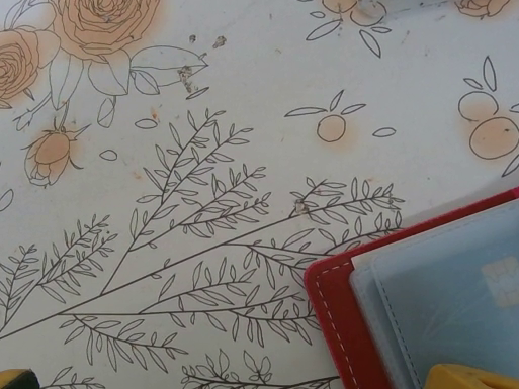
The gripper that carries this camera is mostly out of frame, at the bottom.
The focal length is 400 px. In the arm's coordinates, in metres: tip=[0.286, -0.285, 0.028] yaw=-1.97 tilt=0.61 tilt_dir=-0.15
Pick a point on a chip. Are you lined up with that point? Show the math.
Chip: at (507, 283)
Spot straight below the gripper: (243, 372)
Offset right in the image ≈ 0.067 m
Offset up in the image ≈ 0.024 m
Image right, in the arm's axes = (cos(yaw), sin(yaw)) = (cos(-1.97), sin(-1.97)) = (-0.389, -0.921)
Image up, in the arm's axes = (-sin(yaw), cos(yaw)) = (0.921, -0.389)
Move = offset right × image right + offset up × image up = 0.067 × (-0.389, -0.921) + 0.024 × (0.921, -0.389) = (-0.004, -0.071) m
Goal = tip + move = (0.286, -0.285) + (-0.004, -0.071) = (0.282, -0.356) m
Distance to move = √((-0.004)² + (-0.071)²) = 0.071 m
Lined up (within 0.02 m)? 0.071 ≥ 0.02, so no
